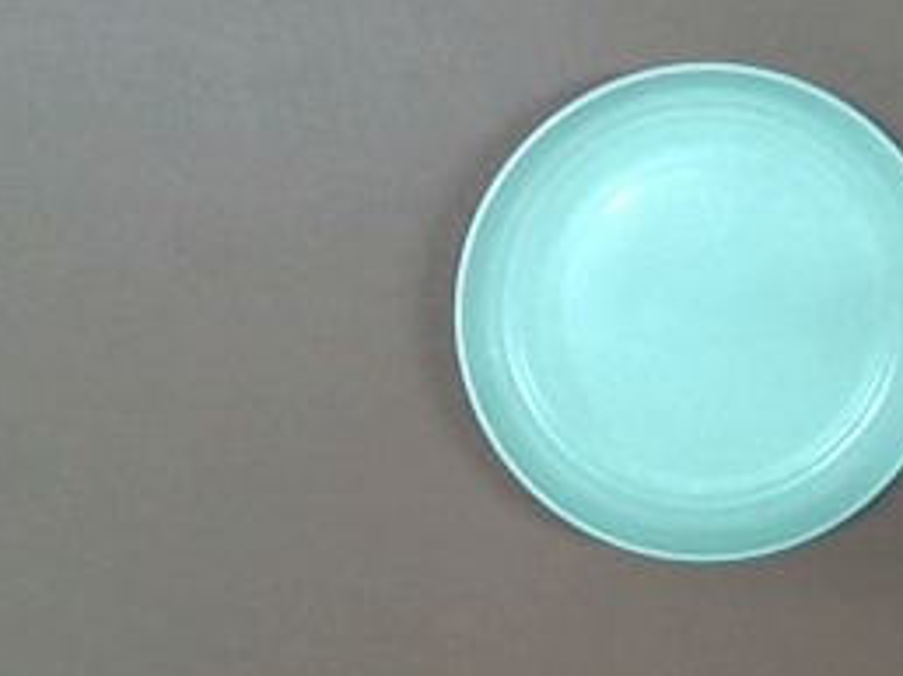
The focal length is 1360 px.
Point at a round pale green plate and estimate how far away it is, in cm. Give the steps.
Location: (708, 260)
Edge pixels: (707, 64), (707, 558)
Size in the image = 558 - 64 = 494 px
True size ≈ 19.8 cm
Distance = focal length × true size / size in the image = 1360 × 19.8 / 494 = 54.5 cm
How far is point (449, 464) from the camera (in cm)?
57.6
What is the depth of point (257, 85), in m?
0.547
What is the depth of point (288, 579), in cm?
58.6
